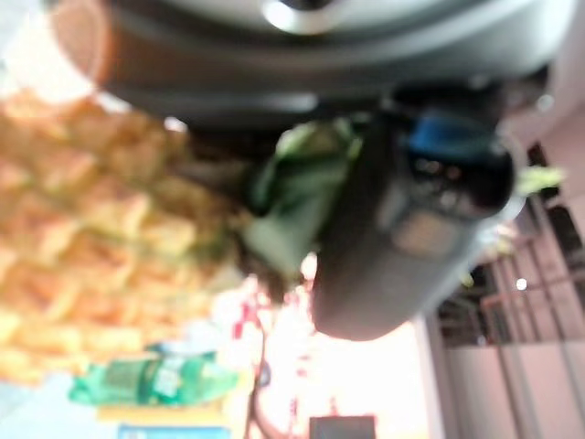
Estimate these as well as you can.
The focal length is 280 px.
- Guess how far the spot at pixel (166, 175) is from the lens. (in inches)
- Approximately 3.2 inches
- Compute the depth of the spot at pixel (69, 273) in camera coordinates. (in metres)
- Approximately 0.074 metres
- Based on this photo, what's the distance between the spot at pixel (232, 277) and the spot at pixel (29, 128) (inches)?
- Approximately 3.0 inches
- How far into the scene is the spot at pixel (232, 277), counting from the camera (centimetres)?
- Approximately 8.9 centimetres
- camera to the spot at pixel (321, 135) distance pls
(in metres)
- Approximately 0.080 metres
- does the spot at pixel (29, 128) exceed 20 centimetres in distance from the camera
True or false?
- False
